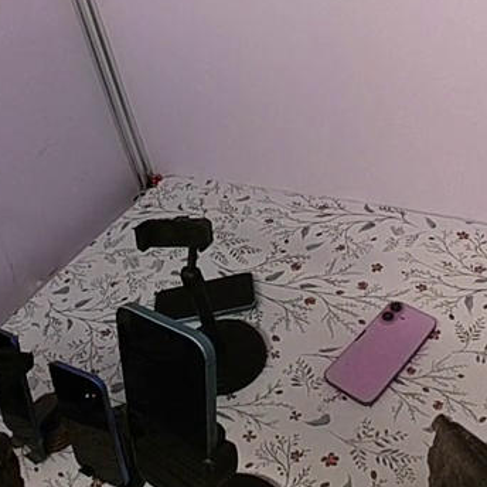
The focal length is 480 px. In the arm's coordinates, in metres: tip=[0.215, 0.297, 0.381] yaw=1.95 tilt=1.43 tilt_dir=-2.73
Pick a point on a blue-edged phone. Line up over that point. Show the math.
Blue-edged phone: at (167, 356)
Where the gripper would land: below the picture
Gap right in the picture ≈ -0.053 m
Gap up in the picture ≈ 0.118 m
Picture right, in the arm's axes = (cos(yaw), sin(yaw)) = (cos(1.95), sin(1.95)) = (-0.370, 0.929)
Picture up, in the arm's axes = (-sin(yaw), cos(yaw)) = (-0.929, -0.370)
Move = gap right × picture right + gap up × picture up = -0.053 × (-0.370, 0.929) + 0.118 × (-0.929, -0.370) = (-0.090, -0.093) m
New position = tip + move = (0.215, 0.297) + (-0.090, -0.093) = (0.125, 0.204) m
Distance to move = √((-0.090)² + (-0.093)²) = 0.129 m
Lined up already (within 0.02 m)? 0.129 ≥ 0.02, so no
